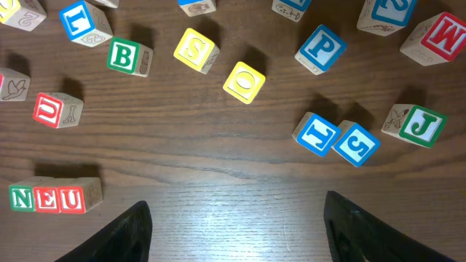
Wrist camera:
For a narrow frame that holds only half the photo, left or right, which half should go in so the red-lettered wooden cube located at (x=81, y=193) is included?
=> left
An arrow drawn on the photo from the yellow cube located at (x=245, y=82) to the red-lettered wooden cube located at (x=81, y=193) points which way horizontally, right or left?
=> left
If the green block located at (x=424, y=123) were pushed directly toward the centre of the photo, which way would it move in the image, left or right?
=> left
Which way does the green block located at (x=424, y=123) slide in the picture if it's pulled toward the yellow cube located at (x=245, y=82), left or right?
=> left
